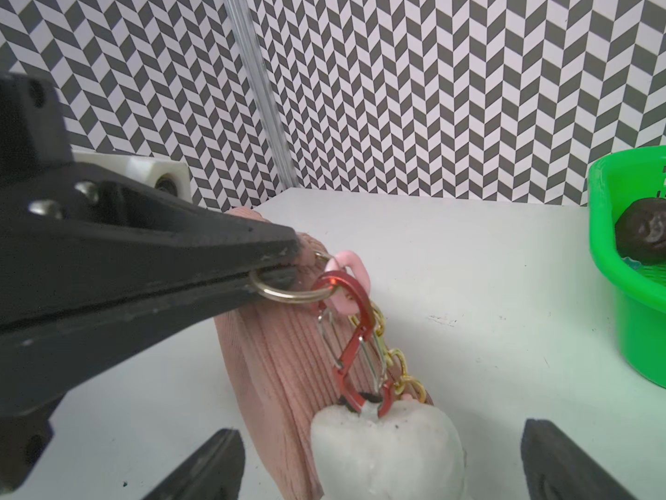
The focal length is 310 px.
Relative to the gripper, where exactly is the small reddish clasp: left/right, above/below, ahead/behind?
0.008 m to the left / 0.036 m up / 0.025 m forward

